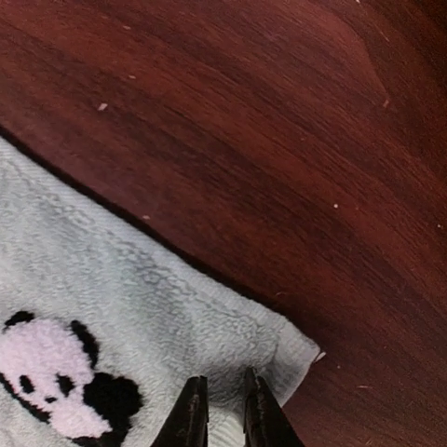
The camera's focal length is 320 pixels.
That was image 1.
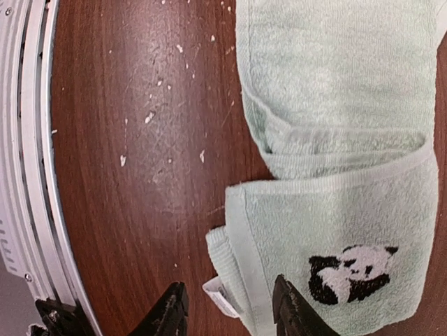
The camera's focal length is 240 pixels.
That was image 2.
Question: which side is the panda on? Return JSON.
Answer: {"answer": "right"}

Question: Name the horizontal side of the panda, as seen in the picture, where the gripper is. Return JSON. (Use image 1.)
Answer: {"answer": "right"}

